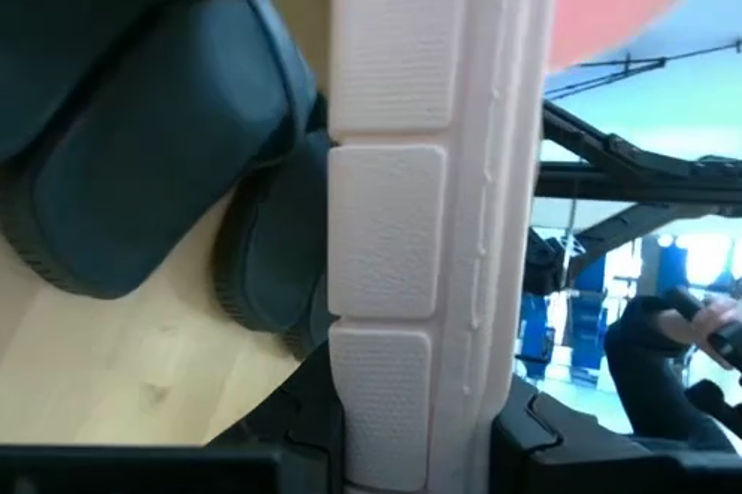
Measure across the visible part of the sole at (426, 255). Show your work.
True size ≈ 2.9 cm
Opposite edges: (329, 253), (523, 258)
Apparent size = √((523 − 329)² + (258 − 253)²) = 194 px
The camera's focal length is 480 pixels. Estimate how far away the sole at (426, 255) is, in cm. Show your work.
Depth = focal length × true size ÷ apparent size = 480 × 2.9 ÷ 194 = 7.2 cm
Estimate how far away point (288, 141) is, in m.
0.29
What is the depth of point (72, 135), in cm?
17.7
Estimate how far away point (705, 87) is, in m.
2.75
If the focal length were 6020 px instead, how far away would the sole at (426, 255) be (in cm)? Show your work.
Depth = focal length × true size ÷ apparent size = 6020 × 2.9 ÷ 194 = 90.0 cm
